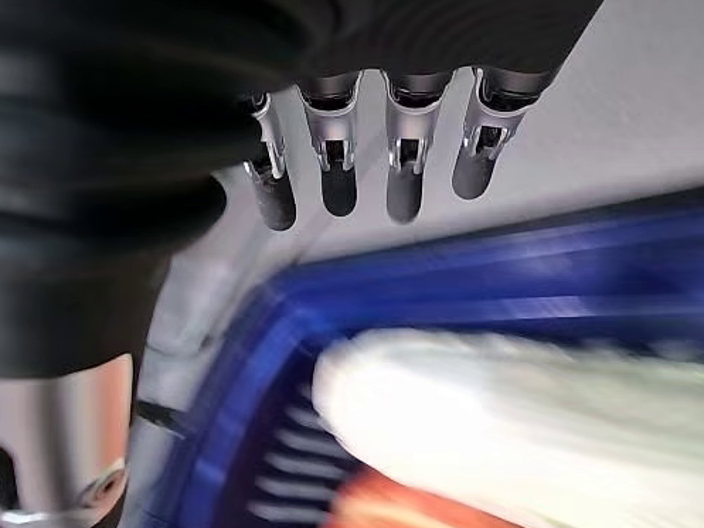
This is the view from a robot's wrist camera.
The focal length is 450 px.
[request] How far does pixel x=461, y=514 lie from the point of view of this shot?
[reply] Maybe 22 centimeters.
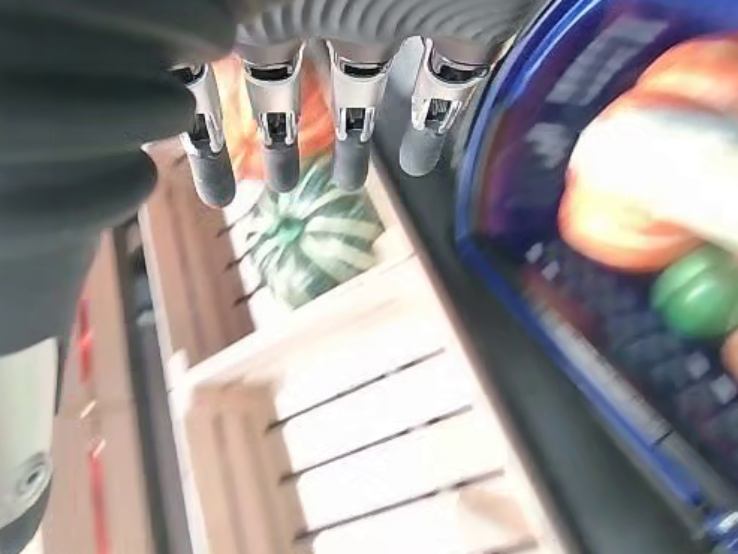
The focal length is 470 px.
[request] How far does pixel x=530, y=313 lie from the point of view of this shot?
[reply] Maybe 49 centimeters.
